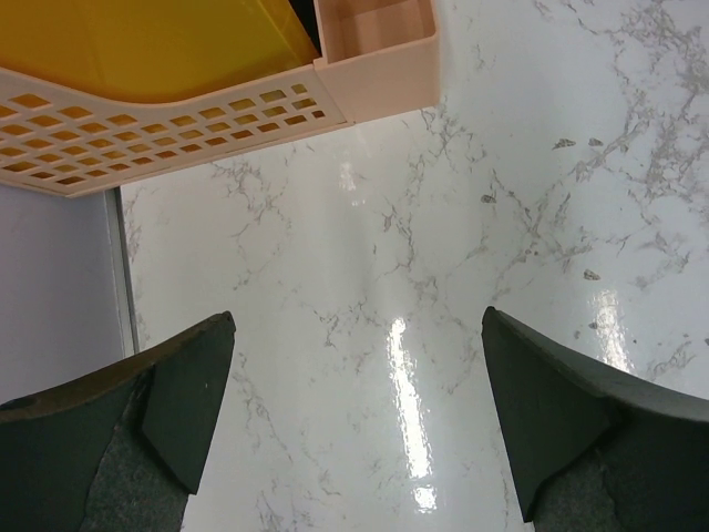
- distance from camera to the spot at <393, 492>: 31.1 centimeters
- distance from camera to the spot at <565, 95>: 29.7 centimeters
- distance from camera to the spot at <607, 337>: 28.8 centimeters
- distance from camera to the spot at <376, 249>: 31.9 centimeters
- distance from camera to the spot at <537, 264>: 29.7 centimeters
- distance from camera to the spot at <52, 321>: 33.9 centimeters
